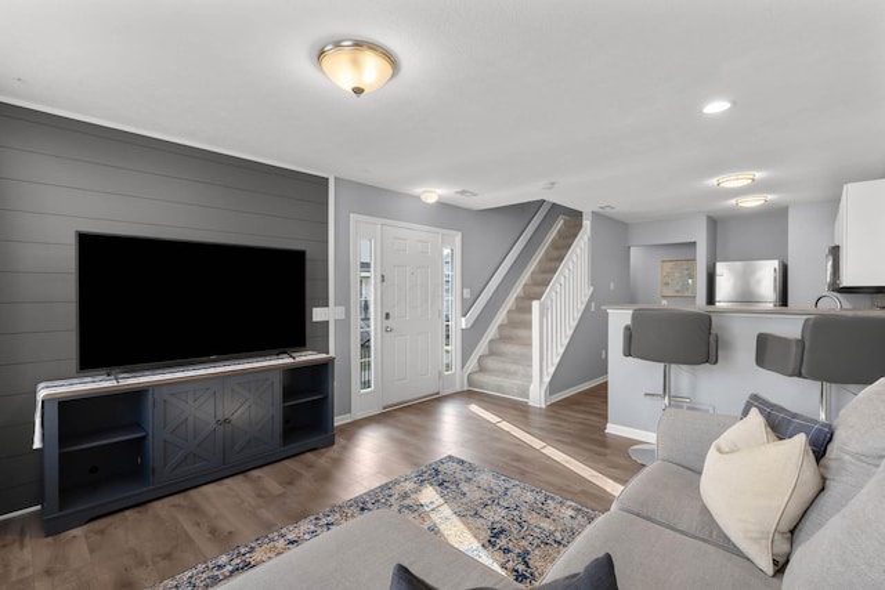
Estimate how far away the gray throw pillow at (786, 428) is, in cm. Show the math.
Edges: (747, 396), (828, 446)
Physical size ≈ 35.0 cm
Size in pixels = √((828 - 747)² + (446 - 396)²) = 95 px
Focal length ≈ 430 px
Distance = focal length × physical size / size in pixels = 430 × 35.0 / 95 = 158.4 cm
